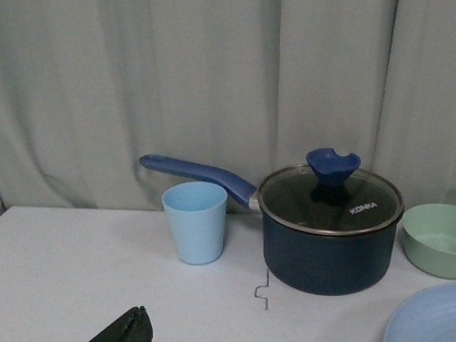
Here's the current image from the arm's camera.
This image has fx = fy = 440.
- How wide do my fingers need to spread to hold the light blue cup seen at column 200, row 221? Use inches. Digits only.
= 2.5
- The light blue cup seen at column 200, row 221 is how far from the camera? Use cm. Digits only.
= 49.8
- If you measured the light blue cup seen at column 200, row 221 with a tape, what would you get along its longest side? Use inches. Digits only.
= 4.0
